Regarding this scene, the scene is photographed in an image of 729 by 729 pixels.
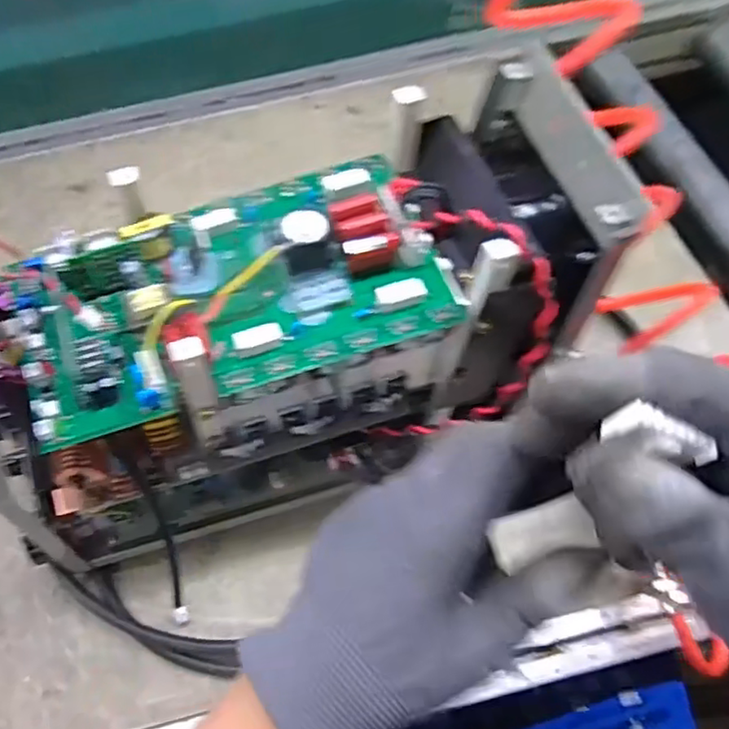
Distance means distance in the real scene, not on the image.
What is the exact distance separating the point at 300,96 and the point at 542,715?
68.4 centimetres

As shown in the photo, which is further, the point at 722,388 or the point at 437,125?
the point at 437,125

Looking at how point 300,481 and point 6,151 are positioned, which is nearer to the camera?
point 300,481

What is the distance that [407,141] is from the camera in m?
0.401

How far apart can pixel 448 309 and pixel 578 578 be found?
0.169 meters

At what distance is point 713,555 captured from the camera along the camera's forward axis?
0.189 m

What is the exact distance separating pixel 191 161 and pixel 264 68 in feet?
1.187

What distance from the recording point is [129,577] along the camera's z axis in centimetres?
43.3

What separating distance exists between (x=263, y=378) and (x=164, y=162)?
45.5 cm

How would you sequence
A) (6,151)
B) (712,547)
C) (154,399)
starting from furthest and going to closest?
(6,151) → (154,399) → (712,547)

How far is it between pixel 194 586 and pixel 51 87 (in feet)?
2.381

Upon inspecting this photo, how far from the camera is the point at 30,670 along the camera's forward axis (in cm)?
39.2

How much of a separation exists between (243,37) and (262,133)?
0.325 m

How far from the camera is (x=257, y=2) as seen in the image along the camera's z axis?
99.6cm

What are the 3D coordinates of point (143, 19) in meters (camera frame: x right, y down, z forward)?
(-0.324, -0.477, 0.966)

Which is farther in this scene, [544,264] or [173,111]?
[173,111]

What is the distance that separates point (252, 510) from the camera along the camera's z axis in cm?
45.6

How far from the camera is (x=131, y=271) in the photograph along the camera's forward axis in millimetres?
328

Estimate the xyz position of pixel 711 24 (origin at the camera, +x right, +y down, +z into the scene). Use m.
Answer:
(0.395, -0.383, 0.916)

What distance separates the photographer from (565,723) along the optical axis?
485 millimetres

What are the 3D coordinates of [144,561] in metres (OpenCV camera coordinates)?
(-0.168, 0.150, 0.443)

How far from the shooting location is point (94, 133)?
28.81 inches

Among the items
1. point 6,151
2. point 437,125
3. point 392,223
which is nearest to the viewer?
point 392,223
